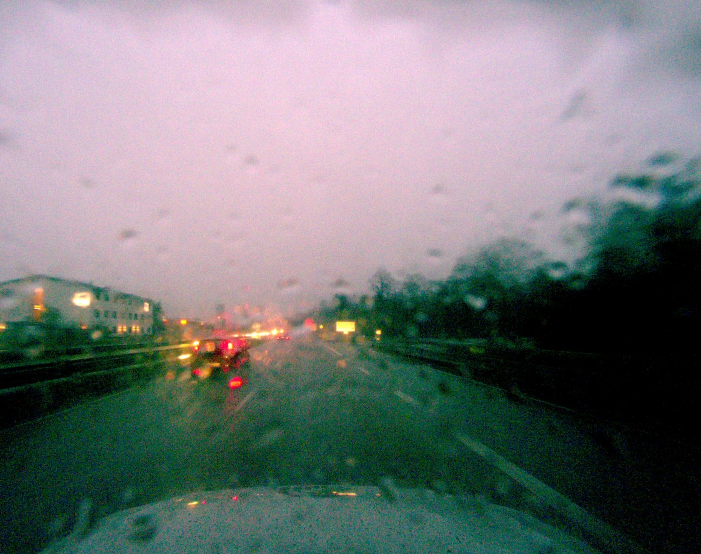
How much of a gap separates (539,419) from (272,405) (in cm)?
496

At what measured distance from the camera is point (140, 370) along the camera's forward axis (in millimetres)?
14775

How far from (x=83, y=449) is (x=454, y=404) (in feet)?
22.5

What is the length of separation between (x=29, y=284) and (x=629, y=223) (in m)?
77.7

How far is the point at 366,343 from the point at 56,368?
58622mm

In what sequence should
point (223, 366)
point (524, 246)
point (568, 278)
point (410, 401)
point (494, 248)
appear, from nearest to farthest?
point (410, 401)
point (223, 366)
point (568, 278)
point (494, 248)
point (524, 246)

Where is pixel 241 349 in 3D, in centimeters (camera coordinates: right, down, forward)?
(-342, 220, 1238)

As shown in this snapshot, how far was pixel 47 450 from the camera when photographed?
16.1 ft

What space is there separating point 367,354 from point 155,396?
58137 mm

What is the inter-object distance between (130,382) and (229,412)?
21.8 feet

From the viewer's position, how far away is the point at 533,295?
84.3 ft

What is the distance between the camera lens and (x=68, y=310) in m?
63.0

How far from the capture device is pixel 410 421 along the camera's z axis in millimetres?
6824

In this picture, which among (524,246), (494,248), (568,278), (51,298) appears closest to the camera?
(568,278)

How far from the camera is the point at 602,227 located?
110ft

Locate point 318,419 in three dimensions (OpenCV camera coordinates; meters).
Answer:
(-0.57, 2.46, 6.97)

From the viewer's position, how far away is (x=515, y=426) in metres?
6.80

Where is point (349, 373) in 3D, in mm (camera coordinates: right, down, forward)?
(-326, 15438, 65463)

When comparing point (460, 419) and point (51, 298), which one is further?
point (51, 298)

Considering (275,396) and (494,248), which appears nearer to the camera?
(275,396)

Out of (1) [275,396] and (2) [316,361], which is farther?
(2) [316,361]

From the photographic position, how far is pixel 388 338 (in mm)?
71565

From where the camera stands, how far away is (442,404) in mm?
8529
